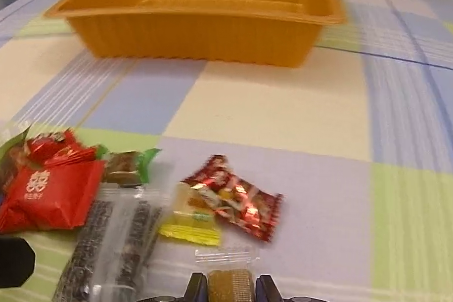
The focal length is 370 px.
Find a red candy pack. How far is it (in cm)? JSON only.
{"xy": [52, 197], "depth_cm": 18.4}
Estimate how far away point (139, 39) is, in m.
0.305
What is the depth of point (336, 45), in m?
0.359
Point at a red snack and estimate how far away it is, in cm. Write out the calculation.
Position in the image: (230, 195)
Endpoints: (198, 170), (277, 223)
Span in pixels = √((277 - 198)² + (223 - 170)²) = 95 px
Real span ≈ 5.1 cm
Depth = focal length · real span / span in pixels = 370 · 5.1 / 95 = 19.9 cm
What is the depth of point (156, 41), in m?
0.307
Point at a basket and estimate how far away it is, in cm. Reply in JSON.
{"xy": [227, 21], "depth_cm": 27.5}
